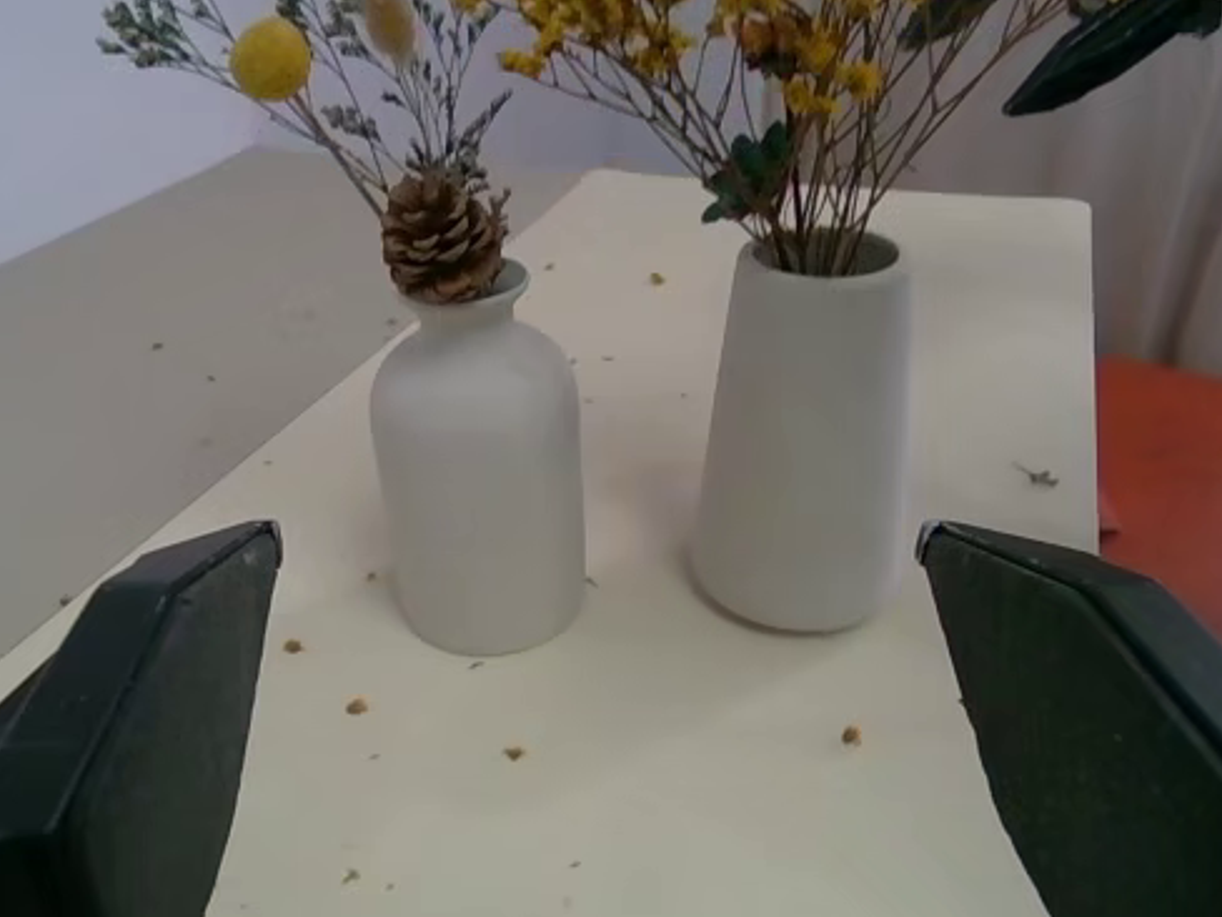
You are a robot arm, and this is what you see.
Q: Working up from the photo's lower edge, would the tall vase be met sooner than the brown cone?
(1) yes (2) no
A: 1
Q: Is this statement true or false: the brown cone is larger than the tall vase in real life?
(1) true (2) false
A: 2
Q: Held at the same distance in front of a wrist camera, which would block more of the view, the tall vase or the brown cone?
(1) the tall vase (2) the brown cone
A: 1
